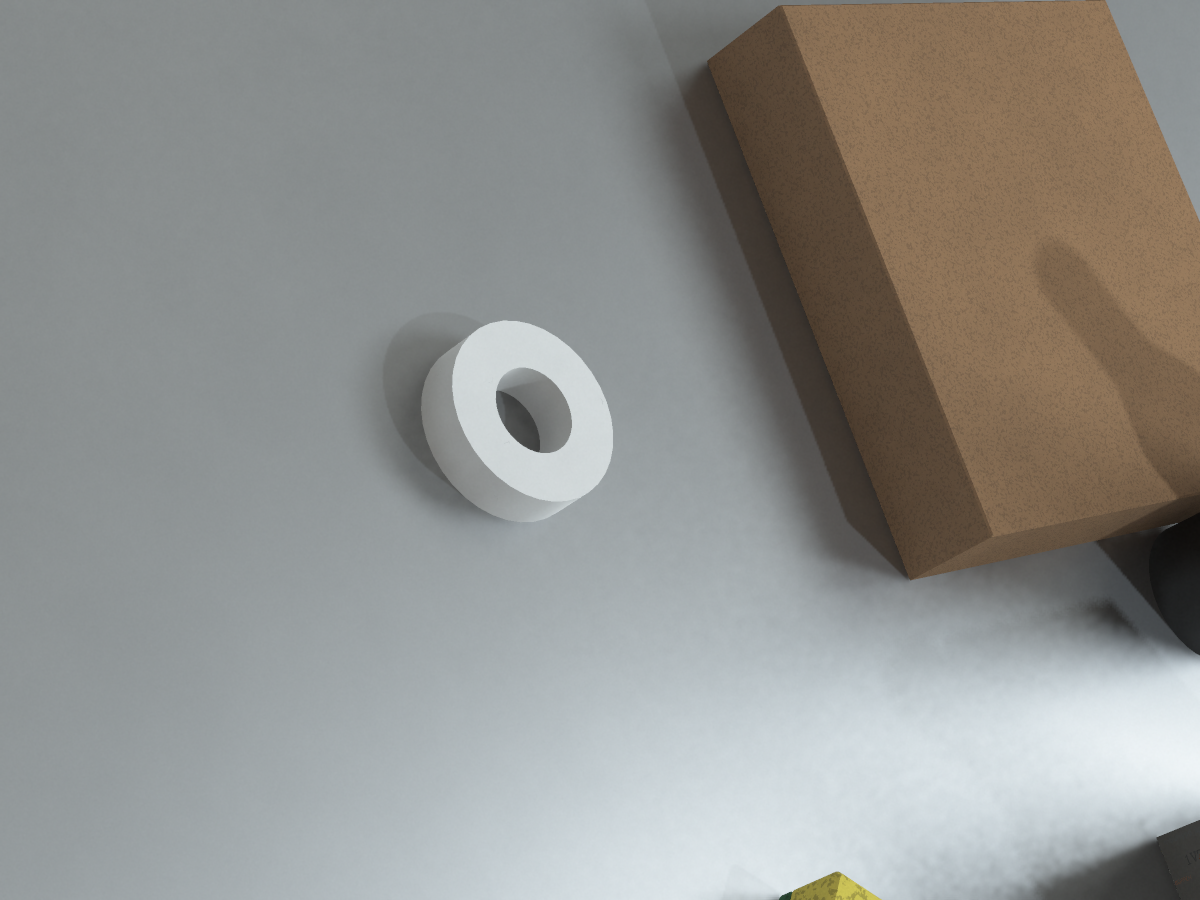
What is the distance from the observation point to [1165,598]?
1.21m

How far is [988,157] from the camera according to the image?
1.19 m

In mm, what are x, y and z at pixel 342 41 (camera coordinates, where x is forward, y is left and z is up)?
(1060, 92, 146)

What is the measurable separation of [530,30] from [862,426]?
0.20 m

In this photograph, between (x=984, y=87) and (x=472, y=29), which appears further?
(x=984, y=87)

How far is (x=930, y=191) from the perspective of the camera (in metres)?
1.16

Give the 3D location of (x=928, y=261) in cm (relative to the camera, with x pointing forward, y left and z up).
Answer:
(113.7, -12.5, 7.2)

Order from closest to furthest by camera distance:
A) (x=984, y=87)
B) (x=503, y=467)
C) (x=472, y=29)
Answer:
(x=503, y=467) < (x=472, y=29) < (x=984, y=87)

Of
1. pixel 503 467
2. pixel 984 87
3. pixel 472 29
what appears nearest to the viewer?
pixel 503 467

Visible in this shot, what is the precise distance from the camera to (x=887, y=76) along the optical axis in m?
1.17

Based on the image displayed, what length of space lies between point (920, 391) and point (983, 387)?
29mm

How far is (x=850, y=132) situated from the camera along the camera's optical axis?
113.9 cm

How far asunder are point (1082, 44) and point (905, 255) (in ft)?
0.60

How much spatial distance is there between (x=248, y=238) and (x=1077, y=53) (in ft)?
1.37

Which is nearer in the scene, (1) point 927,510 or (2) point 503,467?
(2) point 503,467

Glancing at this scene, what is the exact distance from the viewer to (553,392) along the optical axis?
1033 millimetres

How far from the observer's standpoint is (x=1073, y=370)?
1.17 m

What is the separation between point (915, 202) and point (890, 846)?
0.25 m

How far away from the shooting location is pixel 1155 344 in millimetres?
1204

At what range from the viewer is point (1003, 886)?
1.09 metres

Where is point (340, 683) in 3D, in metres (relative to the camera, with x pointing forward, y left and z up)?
(0.948, 0.083, -0.074)

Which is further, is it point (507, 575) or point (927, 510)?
point (927, 510)

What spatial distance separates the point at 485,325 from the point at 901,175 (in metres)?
0.21
